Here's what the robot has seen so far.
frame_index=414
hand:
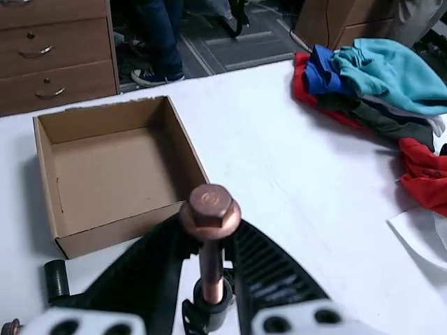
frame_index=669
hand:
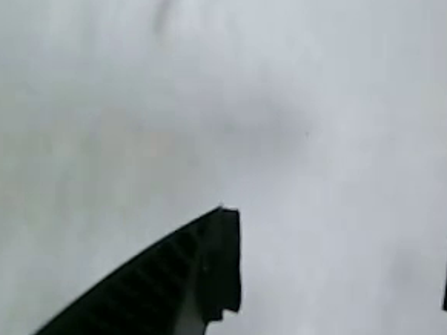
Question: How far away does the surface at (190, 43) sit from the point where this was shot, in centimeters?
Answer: 18 cm

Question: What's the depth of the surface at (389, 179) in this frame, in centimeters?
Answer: 17 cm

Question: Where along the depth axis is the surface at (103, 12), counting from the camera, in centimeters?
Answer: 18 cm

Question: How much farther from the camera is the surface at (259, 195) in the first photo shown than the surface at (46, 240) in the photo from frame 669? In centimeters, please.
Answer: 21 cm

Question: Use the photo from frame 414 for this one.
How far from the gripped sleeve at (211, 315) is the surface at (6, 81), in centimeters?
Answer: 127 cm

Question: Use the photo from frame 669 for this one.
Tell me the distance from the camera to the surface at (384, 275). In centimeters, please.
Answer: 17 cm

